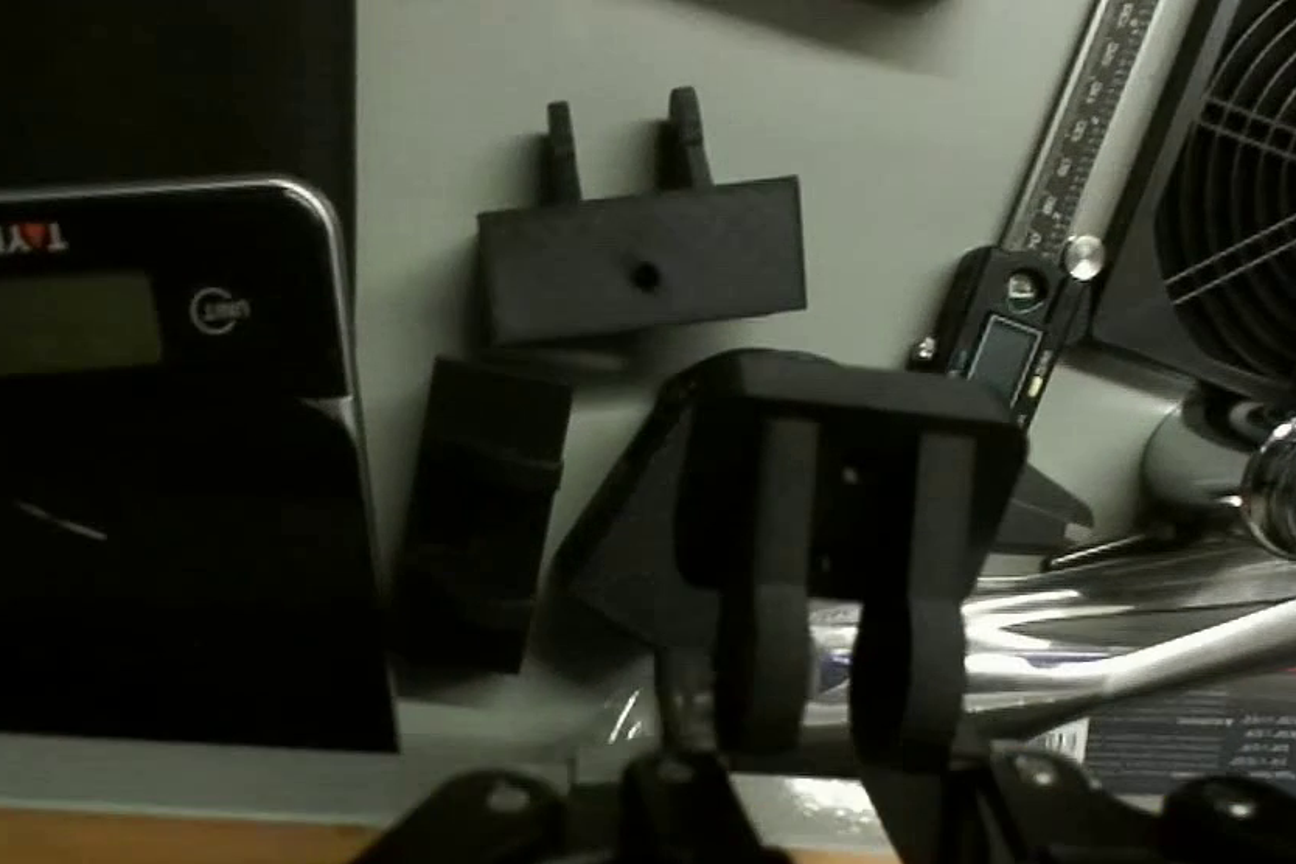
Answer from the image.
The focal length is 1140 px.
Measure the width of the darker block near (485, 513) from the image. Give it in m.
About 0.035 metres
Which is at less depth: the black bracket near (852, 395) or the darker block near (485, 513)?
The black bracket
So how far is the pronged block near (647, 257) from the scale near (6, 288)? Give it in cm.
About 14.4 centimetres
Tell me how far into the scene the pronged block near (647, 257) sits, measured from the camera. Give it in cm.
About 26.5 centimetres
